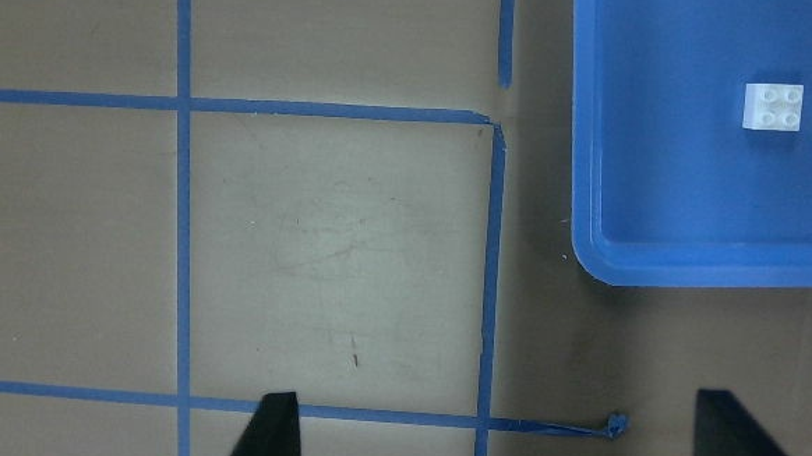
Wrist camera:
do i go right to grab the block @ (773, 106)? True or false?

true

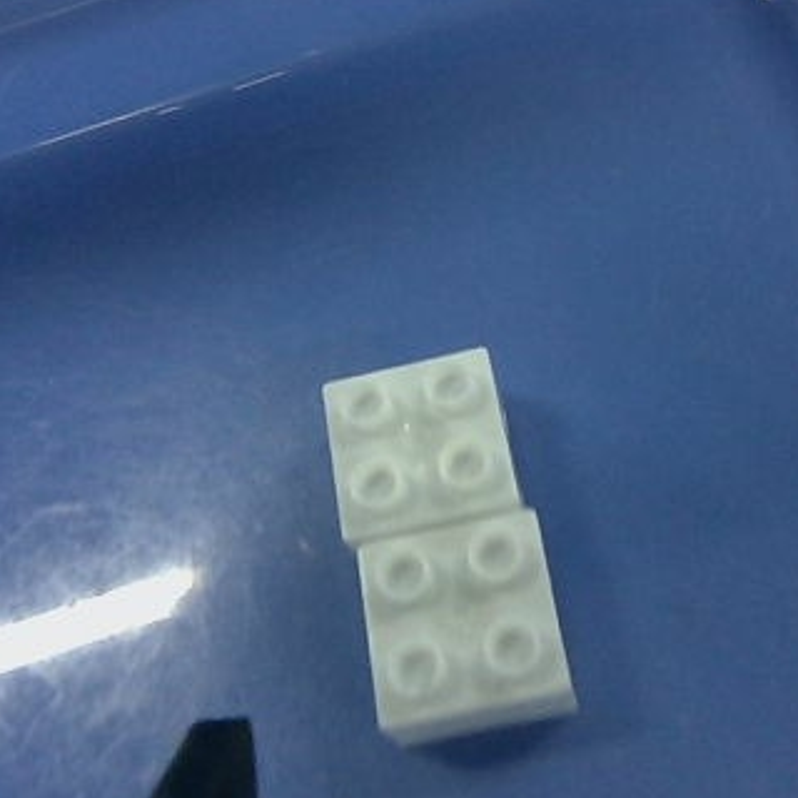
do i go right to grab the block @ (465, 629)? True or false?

false

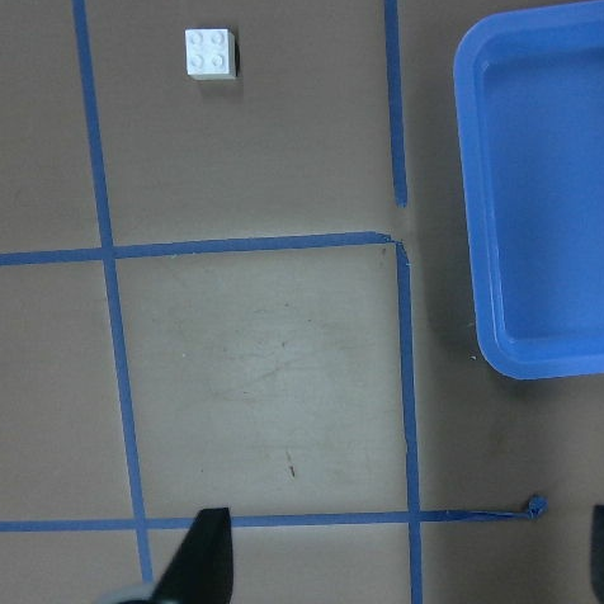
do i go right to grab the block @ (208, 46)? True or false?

false

